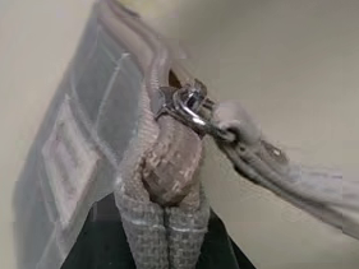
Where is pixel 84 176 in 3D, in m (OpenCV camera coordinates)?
(-0.028, 0.012, 0.145)

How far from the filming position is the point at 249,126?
0.085 metres

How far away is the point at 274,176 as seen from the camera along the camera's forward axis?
0.300 feet

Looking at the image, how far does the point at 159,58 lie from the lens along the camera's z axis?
0.359 ft

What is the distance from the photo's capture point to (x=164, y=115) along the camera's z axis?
0.083 meters

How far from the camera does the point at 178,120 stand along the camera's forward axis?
0.081 metres

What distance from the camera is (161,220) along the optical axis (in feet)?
0.219

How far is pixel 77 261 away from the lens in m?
0.069

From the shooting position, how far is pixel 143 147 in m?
0.073

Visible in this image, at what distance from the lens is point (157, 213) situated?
0.218 ft
